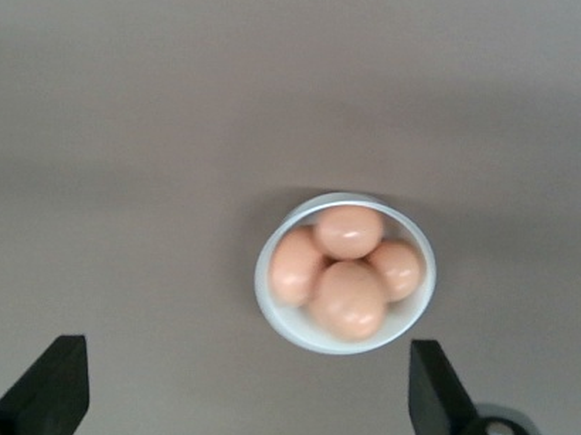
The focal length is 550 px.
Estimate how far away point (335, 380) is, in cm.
45.6
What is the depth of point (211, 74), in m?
0.373
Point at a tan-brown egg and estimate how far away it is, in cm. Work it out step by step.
Location: (394, 258)
Opposite edges: (384, 240), (411, 292)
Size in the image = sqrt((411 - 384)^2 + (292 - 240)^2) = 59 px
True size: about 3.9 cm
Distance from the camera = focal length * true size / size in the image = 550 * 3.9 / 59 = 36.4 cm
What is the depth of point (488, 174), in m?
0.398
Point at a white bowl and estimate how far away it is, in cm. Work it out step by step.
Location: (291, 322)
Opposite edges: (277, 231), (413, 322)
Size in the image = sqrt((413 - 277)^2 + (322 - 231)^2) = 164 px
True size: about 11.6 cm
Distance from the camera = focal length * true size / size in the image = 550 * 11.6 / 164 = 38.9 cm
